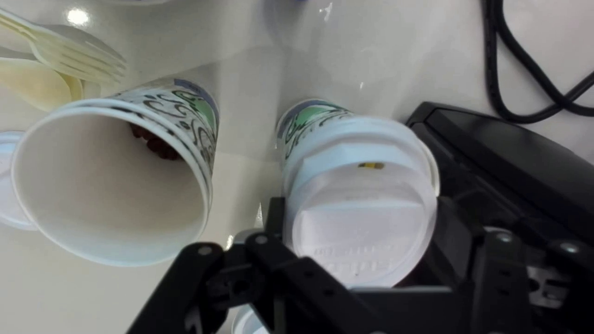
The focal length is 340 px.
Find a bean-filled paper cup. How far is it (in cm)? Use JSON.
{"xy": [114, 159], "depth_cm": 22.3}
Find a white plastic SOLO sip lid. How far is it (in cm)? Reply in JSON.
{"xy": [13, 217], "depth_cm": 28.2}
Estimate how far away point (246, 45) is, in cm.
25.5
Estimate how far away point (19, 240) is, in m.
0.326
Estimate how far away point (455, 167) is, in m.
0.210
